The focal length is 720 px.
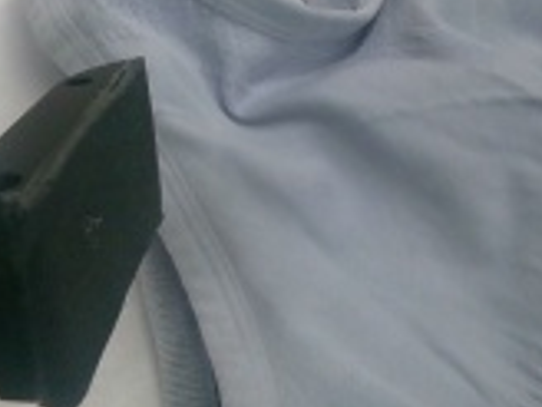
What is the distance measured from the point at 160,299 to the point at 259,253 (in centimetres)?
3.1

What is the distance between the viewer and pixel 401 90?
10.37 inches

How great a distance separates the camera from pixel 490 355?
0.230m

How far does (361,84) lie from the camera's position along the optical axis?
0.856 ft

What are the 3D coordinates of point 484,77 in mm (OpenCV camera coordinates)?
(84, -49, 274)

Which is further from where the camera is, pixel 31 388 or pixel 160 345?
pixel 160 345

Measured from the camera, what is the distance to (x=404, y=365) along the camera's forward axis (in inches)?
8.56

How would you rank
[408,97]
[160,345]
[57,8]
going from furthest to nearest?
[408,97] > [57,8] > [160,345]

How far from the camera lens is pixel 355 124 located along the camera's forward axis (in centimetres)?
25.3

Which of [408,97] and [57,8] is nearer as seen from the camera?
[57,8]

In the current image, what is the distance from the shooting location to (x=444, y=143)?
258mm

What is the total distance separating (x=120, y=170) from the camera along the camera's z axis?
0.337 feet

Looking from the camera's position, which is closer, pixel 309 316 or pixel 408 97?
pixel 309 316

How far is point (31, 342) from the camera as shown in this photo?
0.273 feet

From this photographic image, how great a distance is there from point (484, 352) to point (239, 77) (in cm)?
12.4

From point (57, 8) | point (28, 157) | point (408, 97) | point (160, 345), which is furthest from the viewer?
point (408, 97)

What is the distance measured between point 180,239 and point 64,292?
123mm

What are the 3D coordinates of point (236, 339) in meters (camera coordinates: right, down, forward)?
(-0.009, 0.037, 0.201)

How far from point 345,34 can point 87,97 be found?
0.185 meters

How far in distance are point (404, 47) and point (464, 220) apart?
2.91 inches

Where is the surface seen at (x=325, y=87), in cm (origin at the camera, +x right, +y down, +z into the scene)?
(2.0, -4.2, 25.7)

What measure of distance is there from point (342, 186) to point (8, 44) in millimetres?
122

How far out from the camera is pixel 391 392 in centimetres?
21.0
